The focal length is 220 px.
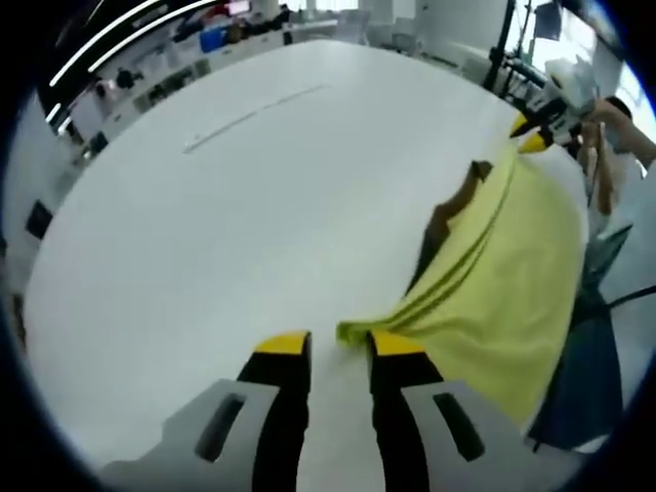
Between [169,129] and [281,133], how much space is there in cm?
32.3

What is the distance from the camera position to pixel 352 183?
21.7 centimetres

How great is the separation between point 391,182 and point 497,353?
194 mm

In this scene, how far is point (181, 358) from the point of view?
0.133 m

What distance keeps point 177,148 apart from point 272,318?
348 mm

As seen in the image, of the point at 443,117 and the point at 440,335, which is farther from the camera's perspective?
the point at 443,117

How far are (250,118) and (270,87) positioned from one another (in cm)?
14.7

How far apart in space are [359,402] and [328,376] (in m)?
0.030

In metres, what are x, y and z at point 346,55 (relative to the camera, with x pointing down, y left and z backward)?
(-0.586, -0.032, -0.505)

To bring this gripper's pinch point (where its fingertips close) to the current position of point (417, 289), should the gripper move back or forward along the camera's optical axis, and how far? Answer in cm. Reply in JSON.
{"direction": "forward", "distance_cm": 2.5}

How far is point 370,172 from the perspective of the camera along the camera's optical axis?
0.738 feet

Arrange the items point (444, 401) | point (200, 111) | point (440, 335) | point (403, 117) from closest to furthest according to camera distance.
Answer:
point (444, 401) → point (440, 335) → point (403, 117) → point (200, 111)

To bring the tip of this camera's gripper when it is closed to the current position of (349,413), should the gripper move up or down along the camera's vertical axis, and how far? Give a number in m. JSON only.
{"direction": "down", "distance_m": 0.072}

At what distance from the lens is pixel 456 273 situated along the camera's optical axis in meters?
0.158

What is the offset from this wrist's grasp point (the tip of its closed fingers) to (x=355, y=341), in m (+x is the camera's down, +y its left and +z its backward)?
(0.020, -0.015, -0.016)

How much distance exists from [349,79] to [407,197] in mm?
351

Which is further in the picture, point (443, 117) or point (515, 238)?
point (443, 117)

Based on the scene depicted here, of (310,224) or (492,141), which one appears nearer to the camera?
(310,224)

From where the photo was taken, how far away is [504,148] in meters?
0.243

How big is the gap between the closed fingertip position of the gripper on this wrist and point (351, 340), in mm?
27

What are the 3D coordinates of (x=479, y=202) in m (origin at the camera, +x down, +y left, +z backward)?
(-0.041, -0.151, -0.194)

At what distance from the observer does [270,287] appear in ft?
0.547

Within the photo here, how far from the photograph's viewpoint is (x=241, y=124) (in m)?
0.295

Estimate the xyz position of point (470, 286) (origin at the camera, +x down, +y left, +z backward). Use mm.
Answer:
(38, -112, -155)

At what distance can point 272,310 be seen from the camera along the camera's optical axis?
158 millimetres

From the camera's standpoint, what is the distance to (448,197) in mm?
207

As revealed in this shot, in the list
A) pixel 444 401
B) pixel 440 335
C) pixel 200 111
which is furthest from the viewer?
pixel 200 111
